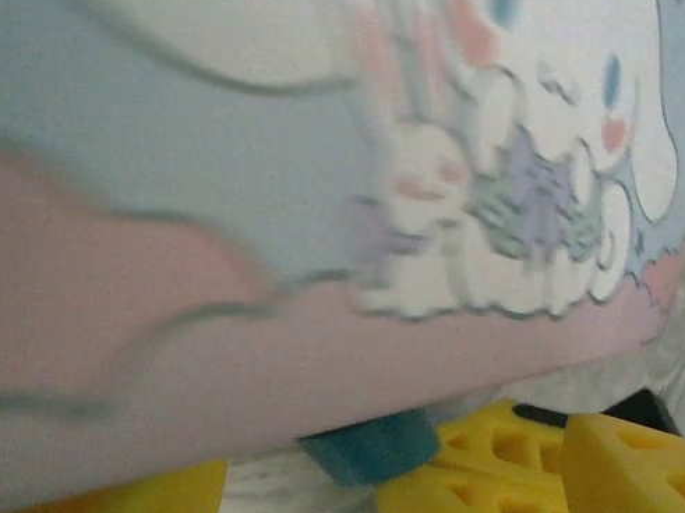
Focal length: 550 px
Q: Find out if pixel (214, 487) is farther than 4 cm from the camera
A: yes
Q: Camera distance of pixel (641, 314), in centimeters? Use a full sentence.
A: The estimated depth of pixel (641, 314) from the camera is 11.2 cm.
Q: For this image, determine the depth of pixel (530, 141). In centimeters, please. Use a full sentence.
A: The camera's distance to pixel (530, 141) comes out to 6.8 cm.
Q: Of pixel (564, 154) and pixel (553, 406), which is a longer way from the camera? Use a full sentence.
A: Of the two, pixel (564, 154) and pixel (553, 406), the farther is pixel (553, 406).
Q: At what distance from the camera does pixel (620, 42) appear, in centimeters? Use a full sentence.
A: Pixel (620, 42) lies at roughly 8.1 cm from the camera.
